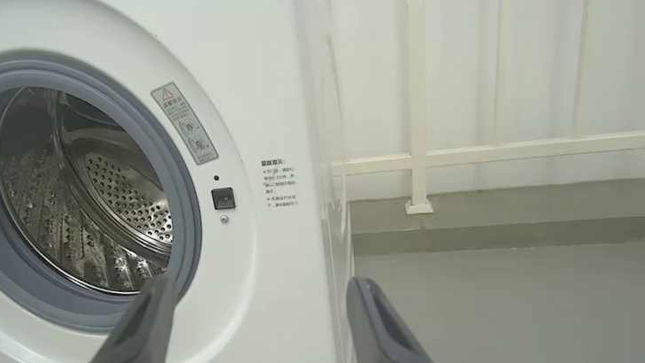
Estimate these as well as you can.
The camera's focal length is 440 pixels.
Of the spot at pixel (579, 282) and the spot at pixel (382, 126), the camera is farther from the spot at pixel (382, 126).
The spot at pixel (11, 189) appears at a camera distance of 55 cm.
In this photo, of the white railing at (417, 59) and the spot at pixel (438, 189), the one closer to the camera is the white railing at (417, 59).
